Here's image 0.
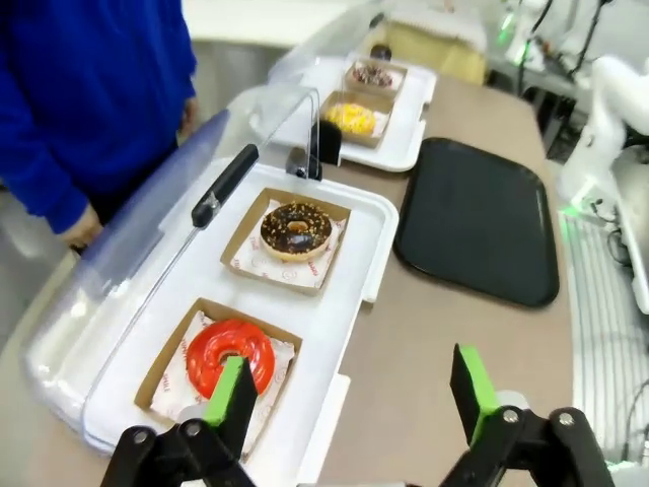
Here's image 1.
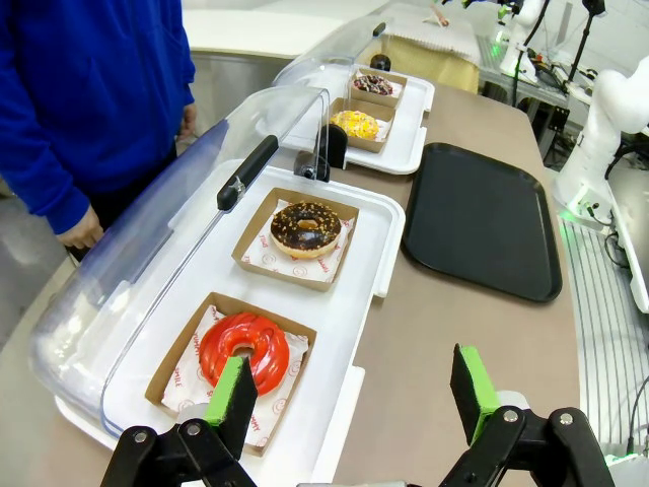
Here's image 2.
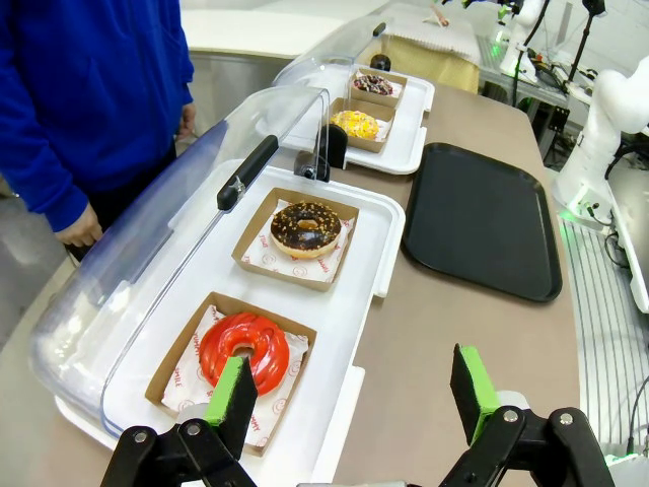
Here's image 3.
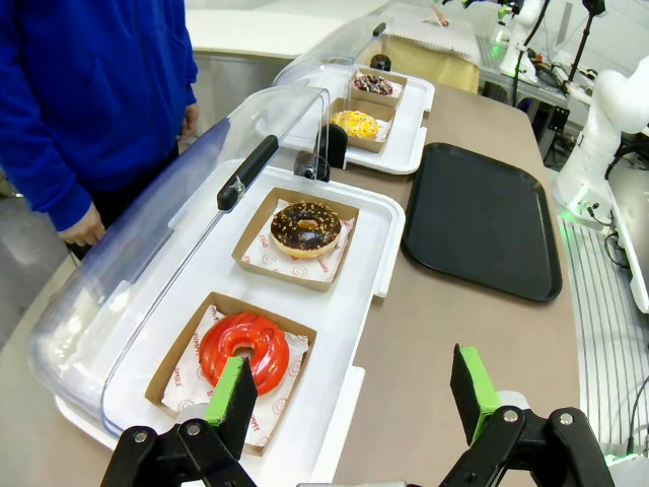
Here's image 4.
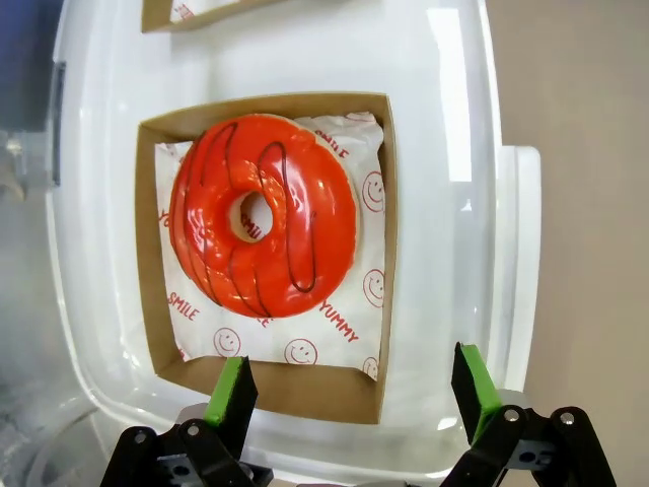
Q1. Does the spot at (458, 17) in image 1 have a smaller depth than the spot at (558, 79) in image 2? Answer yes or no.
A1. No.

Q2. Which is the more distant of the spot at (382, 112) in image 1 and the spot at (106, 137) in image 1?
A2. The spot at (382, 112) in image 1.

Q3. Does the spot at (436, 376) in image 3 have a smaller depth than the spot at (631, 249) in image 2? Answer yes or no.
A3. Yes.

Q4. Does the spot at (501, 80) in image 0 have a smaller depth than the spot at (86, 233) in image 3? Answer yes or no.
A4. No.

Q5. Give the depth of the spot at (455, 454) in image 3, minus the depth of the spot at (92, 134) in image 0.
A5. -185 millimetres.

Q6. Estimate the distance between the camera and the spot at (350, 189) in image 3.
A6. About 557 millimetres.

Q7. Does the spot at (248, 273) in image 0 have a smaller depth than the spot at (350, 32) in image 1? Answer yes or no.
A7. Yes.

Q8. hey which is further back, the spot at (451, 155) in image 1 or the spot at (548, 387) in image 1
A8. The spot at (451, 155) in image 1.

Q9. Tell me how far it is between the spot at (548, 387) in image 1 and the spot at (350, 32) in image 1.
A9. About 788 millimetres.

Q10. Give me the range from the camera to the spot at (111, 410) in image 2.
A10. About 321 millimetres.

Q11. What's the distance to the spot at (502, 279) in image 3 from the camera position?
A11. About 494 millimetres.

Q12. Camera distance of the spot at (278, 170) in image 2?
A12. About 580 millimetres.

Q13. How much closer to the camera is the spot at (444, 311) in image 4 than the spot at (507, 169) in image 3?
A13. 518 millimetres.

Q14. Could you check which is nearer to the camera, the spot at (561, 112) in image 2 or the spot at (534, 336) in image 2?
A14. The spot at (534, 336) in image 2.

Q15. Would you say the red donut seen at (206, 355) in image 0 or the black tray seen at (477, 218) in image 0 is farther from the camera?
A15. The black tray.

